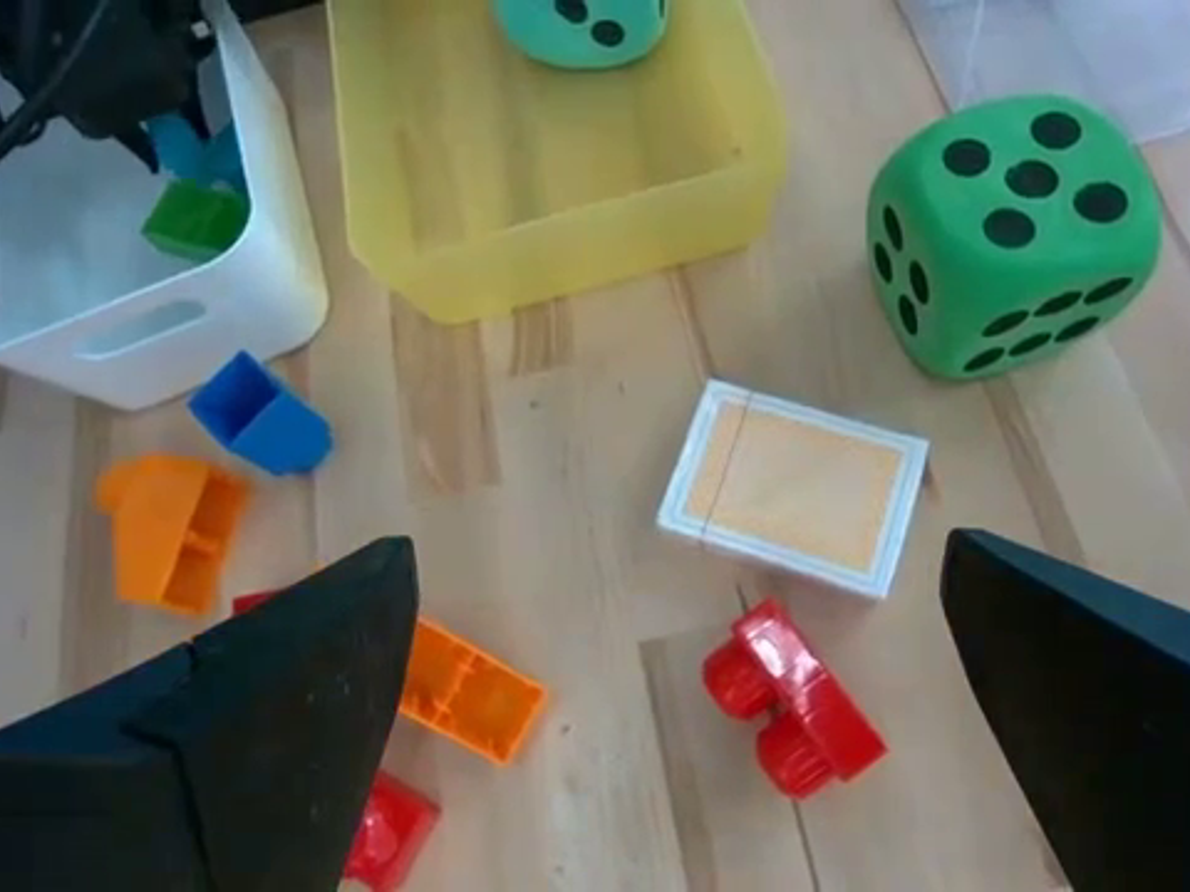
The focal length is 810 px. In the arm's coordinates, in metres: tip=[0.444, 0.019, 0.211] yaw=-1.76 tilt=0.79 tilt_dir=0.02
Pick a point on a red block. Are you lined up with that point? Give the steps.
Red block: pixel (789, 699)
Spot straight below the gripper: (766, 707)
Gap right in the image ~ 0.009 m
Gap up in the image ~ 0.002 m
Image right, in the arm's axes = (cos(yaw), sin(yaw)) = (cos(-1.76), sin(-1.76)) = (-0.188, -0.982)
Image up, in the arm's axes = (-sin(yaw), cos(yaw)) = (0.982, -0.188)
Move = gap right * image right + gap up * image up = 0.009 * (-0.188, -0.982) + 0.002 * (0.982, -0.188) = (0.000, -0.009) m
New position = tip + move = (0.444, 0.019) + (0.000, -0.009) = (0.444, 0.010) m
Length of the move = sqrt(0.000**2 + (-0.009)**2) = 0.009 m
Lined up (within 0.02 m)? 0.009 < 0.02, so yes
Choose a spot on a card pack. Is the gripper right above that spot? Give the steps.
Card pack: pixel (792, 486)
Spot straight below the gripper: (766, 707)
Gap right in the image ~ 0.016 m
Gap up in the image ~ 0.082 m
Image right, in the arm's axes = (cos(yaw), sin(yaw)) = (cos(-1.76), sin(-1.76)) = (-0.188, -0.982)
Image up, in the arm's axes = (-sin(yaw), cos(yaw)) = (0.982, -0.188)
Move = gap right * image right + gap up * image up = 0.016 * (-0.188, -0.982) + 0.082 * (0.982, -0.188) = (0.078, -0.031) m
New position = tip + move = (0.444, 0.019) + (0.078, -0.031) = (0.522, -0.012) m
Length of the move = sqrt(0.078**2 + (-0.031)**2) = 0.084 m
Lined up (within 0.02 m)? 0.084 >= 0.02, so no
